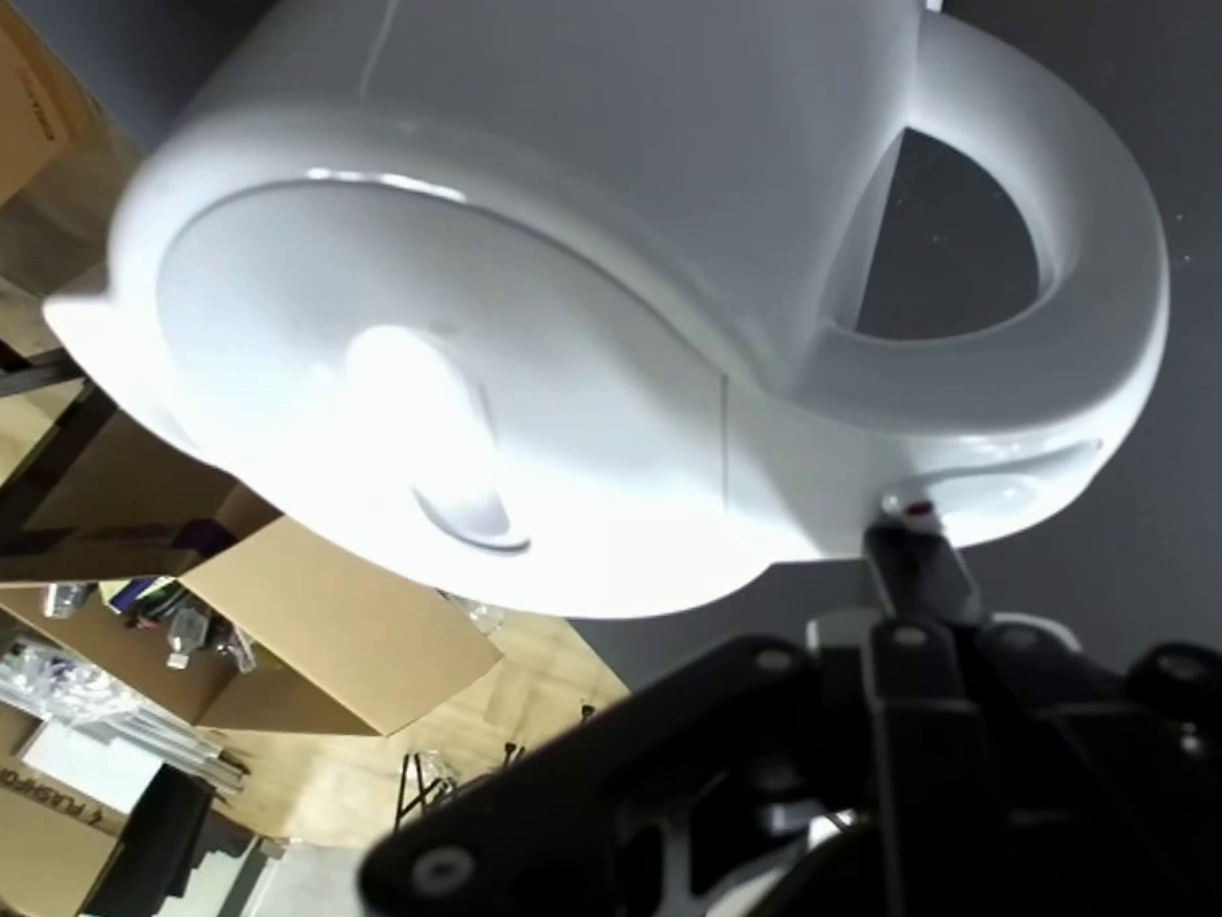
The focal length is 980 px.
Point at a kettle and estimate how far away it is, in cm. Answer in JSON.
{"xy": [596, 201], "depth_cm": 12.5}
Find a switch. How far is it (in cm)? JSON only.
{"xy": [975, 497], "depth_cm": 15.4}
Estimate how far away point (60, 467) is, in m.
1.36
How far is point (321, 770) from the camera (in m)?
3.54
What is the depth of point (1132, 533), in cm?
43.1
